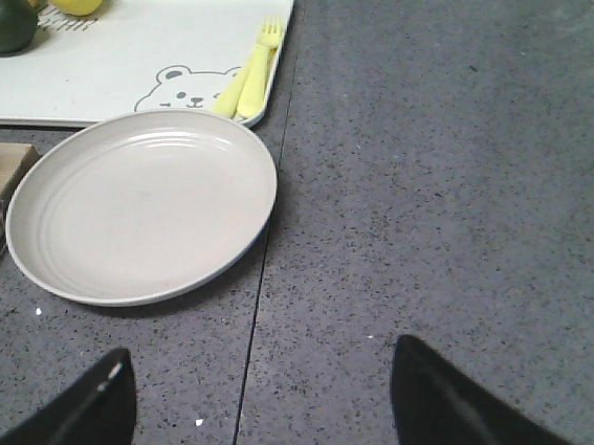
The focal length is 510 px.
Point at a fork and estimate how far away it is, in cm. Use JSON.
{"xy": [251, 102], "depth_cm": 46.5}
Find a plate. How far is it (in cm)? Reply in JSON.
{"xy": [141, 206], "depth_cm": 40.6}
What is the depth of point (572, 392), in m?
0.282
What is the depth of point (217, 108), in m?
0.471
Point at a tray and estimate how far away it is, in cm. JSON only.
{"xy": [137, 54], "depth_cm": 55.6}
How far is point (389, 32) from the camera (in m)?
0.544
